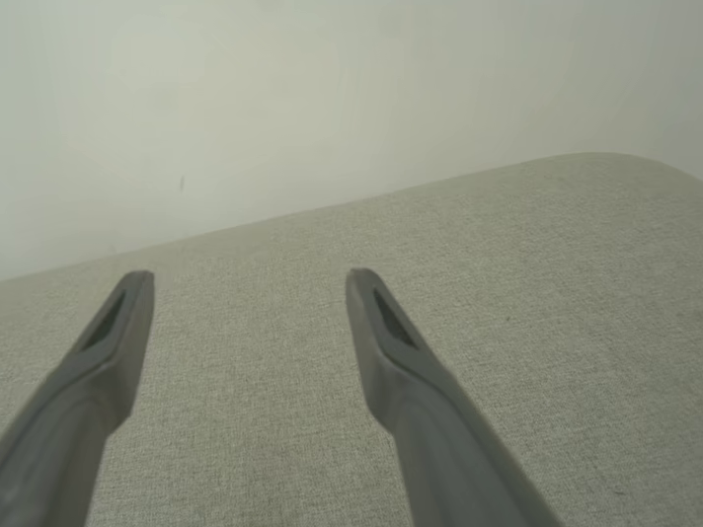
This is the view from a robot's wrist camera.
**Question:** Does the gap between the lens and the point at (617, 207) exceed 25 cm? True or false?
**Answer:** true

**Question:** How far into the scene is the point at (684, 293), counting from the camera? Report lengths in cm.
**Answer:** approximately 30.0 cm

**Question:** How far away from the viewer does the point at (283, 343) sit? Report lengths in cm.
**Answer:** approximately 29.0 cm

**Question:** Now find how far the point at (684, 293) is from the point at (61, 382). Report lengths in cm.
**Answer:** approximately 32.1 cm

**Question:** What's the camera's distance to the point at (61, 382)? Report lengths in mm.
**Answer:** approximately 74 mm

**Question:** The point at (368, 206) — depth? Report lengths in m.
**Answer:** approximately 0.432 m

